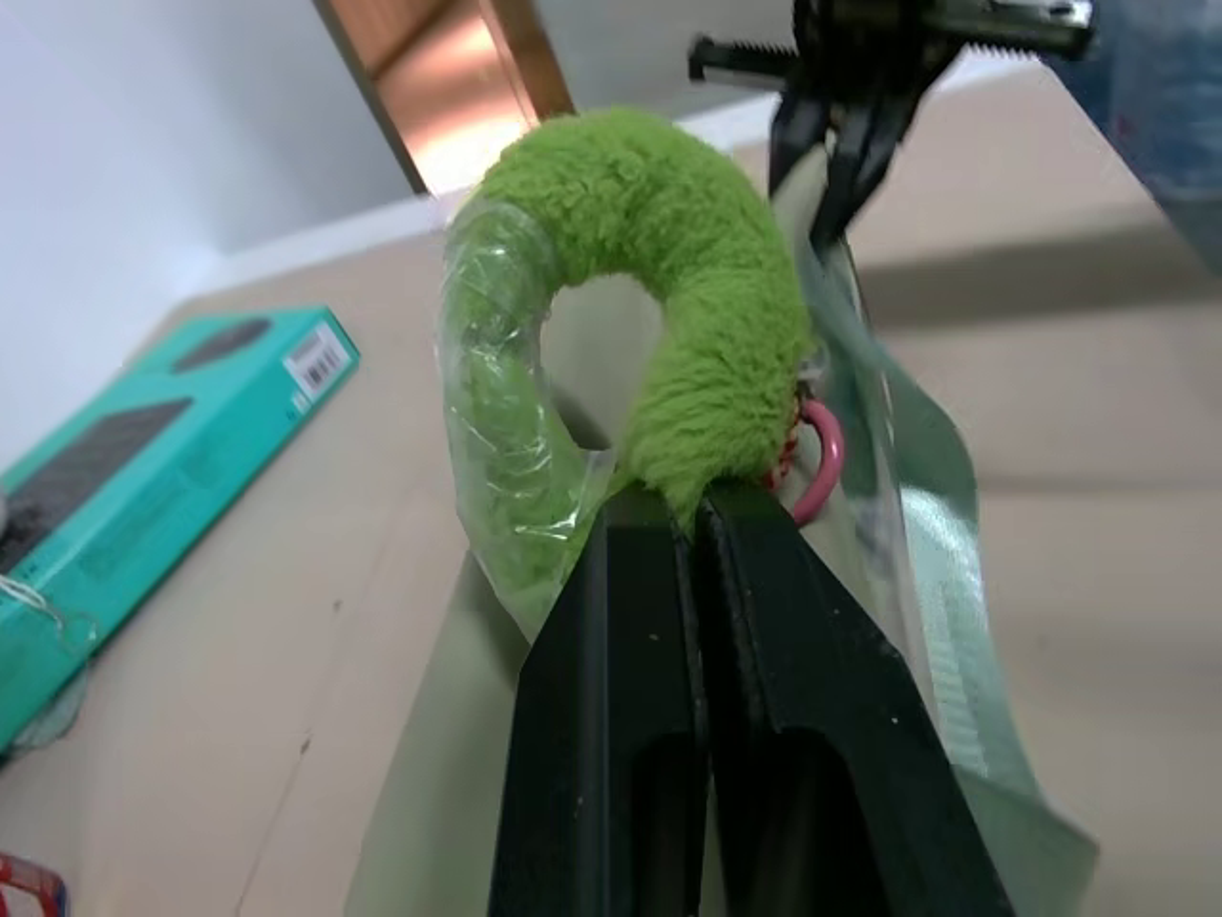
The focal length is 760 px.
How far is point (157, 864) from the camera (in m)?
0.28
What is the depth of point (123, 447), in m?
0.44
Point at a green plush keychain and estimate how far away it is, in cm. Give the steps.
Pixel: (608, 191)
Opposite edges: (449, 442), (772, 216)
Span in pixels = √((772 - 449)² + (442 - 216)²) = 394 px
Real span ≈ 5.6 cm
Depth = focal length · real span / span in pixels = 760 · 5.6 / 394 = 10.8 cm
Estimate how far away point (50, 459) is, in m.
0.46
